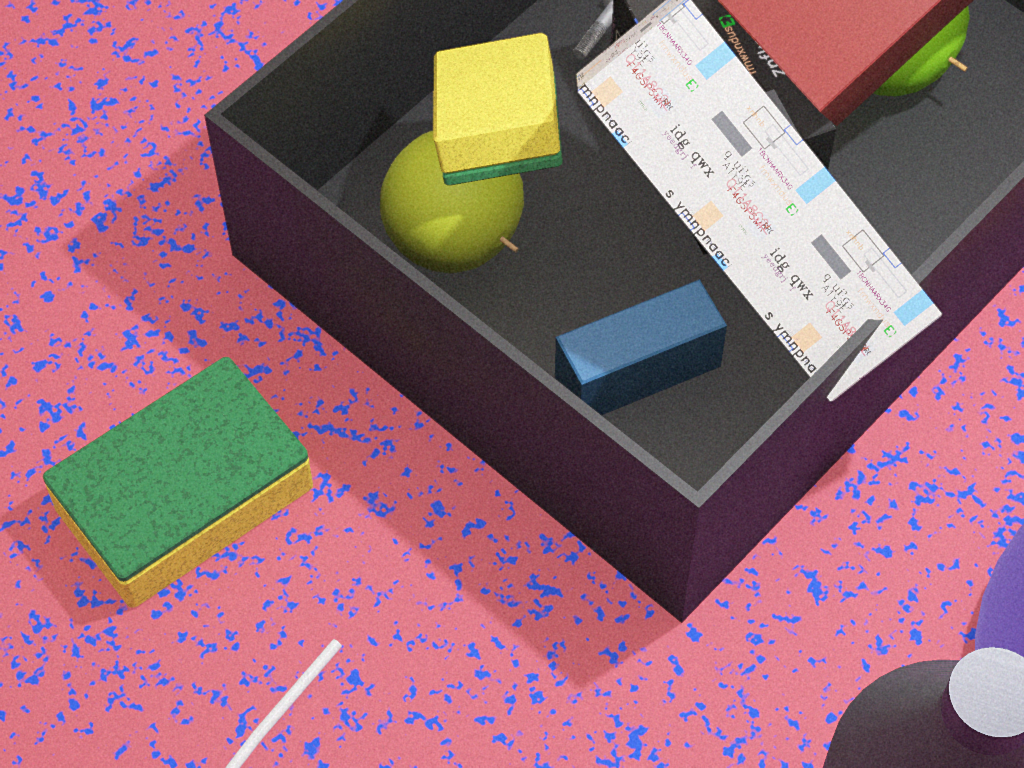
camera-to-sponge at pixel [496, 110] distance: 107.9 cm
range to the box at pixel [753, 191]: 100.4 cm
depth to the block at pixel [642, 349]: 109.5 cm
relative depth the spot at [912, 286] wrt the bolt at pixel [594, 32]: -21.5 cm
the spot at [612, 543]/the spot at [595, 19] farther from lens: the spot at [595, 19]
